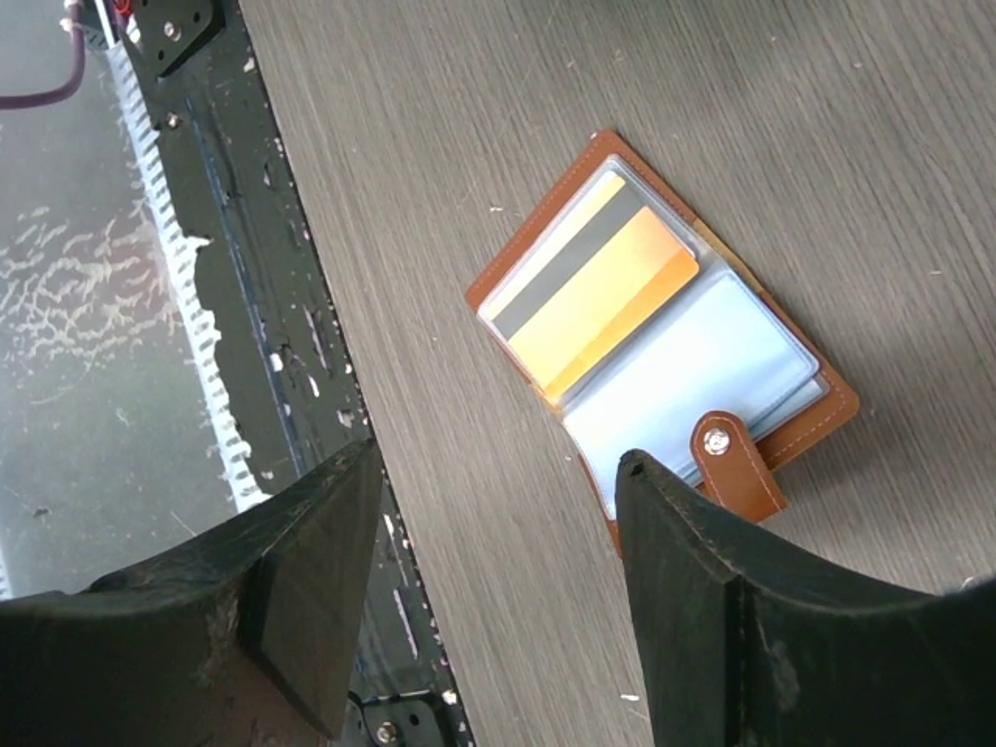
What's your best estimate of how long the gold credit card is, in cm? ~8.5 cm
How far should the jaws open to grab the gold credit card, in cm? ~5.6 cm
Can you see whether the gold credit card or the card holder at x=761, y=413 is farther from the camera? the gold credit card
